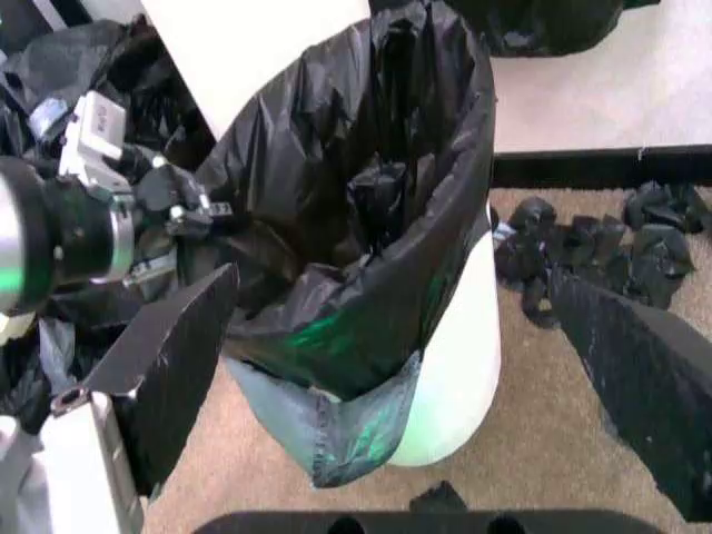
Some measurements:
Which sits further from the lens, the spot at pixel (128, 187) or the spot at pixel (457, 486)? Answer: spot at pixel (457, 486)
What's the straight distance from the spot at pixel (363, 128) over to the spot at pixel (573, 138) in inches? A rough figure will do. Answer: 14
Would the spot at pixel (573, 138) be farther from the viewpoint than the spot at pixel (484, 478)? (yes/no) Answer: yes
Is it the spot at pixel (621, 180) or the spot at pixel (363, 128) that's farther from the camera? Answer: spot at pixel (621, 180)
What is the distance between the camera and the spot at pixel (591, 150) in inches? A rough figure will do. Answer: 20
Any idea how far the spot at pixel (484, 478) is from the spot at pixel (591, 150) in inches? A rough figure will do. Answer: 15
